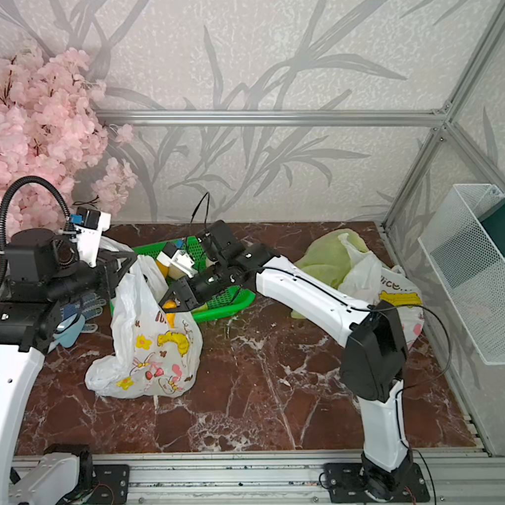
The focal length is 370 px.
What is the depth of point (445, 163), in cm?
101.1
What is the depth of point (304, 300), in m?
0.56
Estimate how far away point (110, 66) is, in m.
0.89
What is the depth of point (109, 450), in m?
0.80
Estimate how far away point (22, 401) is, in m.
0.45
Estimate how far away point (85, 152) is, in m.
0.76
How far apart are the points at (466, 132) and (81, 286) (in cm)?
99.6
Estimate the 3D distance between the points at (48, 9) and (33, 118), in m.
0.30
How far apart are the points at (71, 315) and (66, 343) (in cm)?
7.5
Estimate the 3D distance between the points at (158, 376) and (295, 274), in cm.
40.0
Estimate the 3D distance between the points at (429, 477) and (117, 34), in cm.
114.0
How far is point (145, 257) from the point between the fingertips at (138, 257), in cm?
7.2
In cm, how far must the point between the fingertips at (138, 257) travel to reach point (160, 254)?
9.4
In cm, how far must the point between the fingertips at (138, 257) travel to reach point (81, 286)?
13.4
